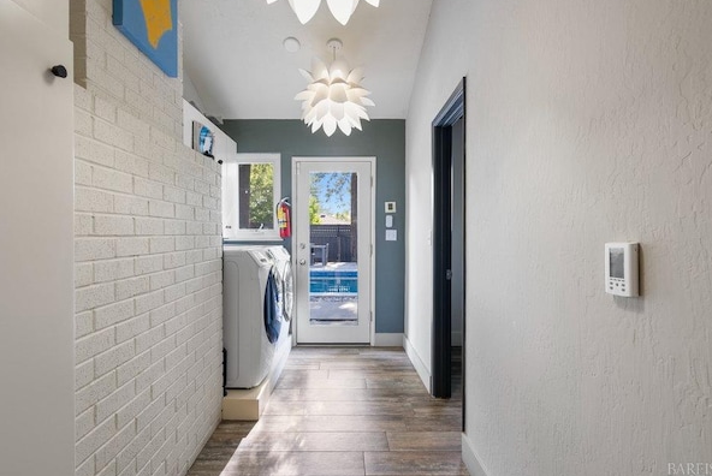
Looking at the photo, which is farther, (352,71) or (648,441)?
(352,71)

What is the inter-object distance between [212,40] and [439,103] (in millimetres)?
1877

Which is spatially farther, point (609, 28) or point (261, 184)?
point (261, 184)

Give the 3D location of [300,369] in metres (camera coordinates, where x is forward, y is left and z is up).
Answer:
(3.24, 0.49, -1.15)

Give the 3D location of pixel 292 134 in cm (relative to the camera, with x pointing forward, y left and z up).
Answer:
(388, 66, 108)

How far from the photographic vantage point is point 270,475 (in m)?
1.83

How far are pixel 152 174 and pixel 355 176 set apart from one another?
258cm

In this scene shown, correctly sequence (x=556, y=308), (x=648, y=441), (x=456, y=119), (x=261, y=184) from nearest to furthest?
(x=648, y=441) < (x=556, y=308) < (x=456, y=119) < (x=261, y=184)

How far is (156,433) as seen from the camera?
154 centimetres

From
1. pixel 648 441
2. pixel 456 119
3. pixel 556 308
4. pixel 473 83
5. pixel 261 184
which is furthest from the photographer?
pixel 261 184

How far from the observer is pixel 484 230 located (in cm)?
173

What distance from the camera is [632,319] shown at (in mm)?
839

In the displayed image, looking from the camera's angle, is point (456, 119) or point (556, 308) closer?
point (556, 308)

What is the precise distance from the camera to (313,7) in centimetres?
129

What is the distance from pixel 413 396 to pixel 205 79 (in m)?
3.19

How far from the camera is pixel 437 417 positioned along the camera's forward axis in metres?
2.43

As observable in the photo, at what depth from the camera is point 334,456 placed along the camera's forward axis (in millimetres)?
1990

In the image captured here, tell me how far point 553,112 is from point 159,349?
171 cm

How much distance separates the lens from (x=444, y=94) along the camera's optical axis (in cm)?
240

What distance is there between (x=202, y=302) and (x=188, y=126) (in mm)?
1127

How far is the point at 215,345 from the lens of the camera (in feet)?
7.39

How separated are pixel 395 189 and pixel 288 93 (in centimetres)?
142

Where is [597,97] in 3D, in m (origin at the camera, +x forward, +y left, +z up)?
(0.95, -0.59, 0.35)
